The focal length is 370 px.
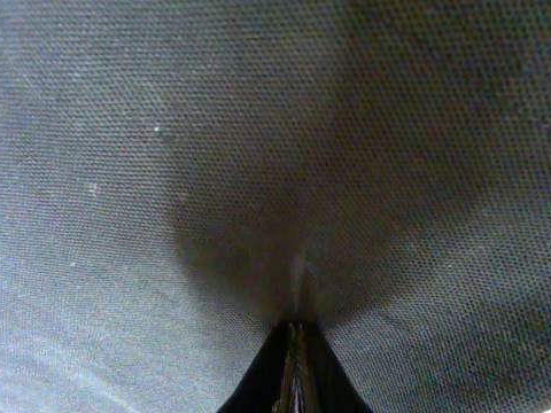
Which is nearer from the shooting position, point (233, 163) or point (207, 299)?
point (233, 163)

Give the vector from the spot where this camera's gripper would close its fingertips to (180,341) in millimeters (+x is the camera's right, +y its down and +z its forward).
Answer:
(-32, 4, 13)

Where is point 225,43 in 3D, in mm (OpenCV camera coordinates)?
(-8, -27, 62)

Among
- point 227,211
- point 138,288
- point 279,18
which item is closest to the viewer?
point 279,18

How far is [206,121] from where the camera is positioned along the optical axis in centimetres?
7.0

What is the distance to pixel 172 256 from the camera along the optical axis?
90 millimetres

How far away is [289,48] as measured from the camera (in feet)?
0.196

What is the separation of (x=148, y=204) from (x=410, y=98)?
0.190 ft

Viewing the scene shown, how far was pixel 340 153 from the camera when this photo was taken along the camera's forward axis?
67 millimetres

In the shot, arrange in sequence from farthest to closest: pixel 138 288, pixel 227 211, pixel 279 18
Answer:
1. pixel 138 288
2. pixel 227 211
3. pixel 279 18

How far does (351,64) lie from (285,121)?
0.58 inches

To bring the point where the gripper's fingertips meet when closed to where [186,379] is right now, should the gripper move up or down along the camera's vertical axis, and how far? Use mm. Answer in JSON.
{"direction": "down", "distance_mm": 20}

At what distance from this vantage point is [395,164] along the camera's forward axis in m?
0.066

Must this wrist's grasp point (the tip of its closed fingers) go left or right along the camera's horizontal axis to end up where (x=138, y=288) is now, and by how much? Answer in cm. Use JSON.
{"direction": "left", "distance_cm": 4.1}

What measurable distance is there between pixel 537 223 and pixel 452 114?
0.088 ft

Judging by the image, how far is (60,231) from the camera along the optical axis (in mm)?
95

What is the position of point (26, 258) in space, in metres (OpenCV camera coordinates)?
(-0.067, 0.014, 0.104)

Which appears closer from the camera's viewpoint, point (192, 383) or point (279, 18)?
point (279, 18)

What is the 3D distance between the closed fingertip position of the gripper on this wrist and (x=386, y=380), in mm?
27

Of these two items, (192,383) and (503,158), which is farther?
(192,383)

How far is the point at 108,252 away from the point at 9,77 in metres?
0.043

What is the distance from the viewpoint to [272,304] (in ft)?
0.299

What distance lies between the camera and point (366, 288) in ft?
0.269

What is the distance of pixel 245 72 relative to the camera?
0.208 feet

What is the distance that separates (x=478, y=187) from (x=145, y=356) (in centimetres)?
10.5

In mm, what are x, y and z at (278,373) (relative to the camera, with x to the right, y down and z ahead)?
(1, 30, 67)
